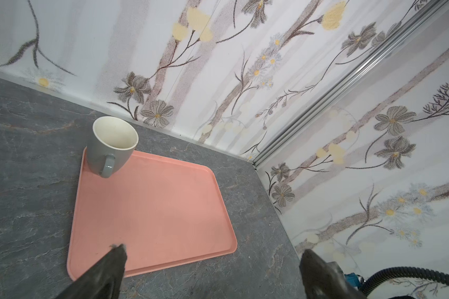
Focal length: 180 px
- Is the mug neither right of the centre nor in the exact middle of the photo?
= yes
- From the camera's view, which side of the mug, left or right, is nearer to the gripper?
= right
